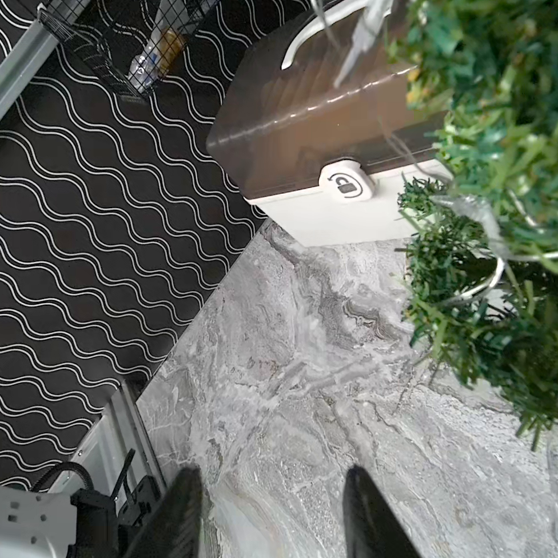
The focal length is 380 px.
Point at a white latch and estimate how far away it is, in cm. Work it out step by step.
Location: (342, 178)
Endpoints: (319, 180), (371, 180)
Size in the image = 371 - 319 = 52 px
Physical size: about 5.4 cm
Depth = focal length * physical size / size in the image = 380 * 5.4 / 52 = 39.5 cm
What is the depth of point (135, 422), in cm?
63.3
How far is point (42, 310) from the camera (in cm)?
59.5
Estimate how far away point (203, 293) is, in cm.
74.2
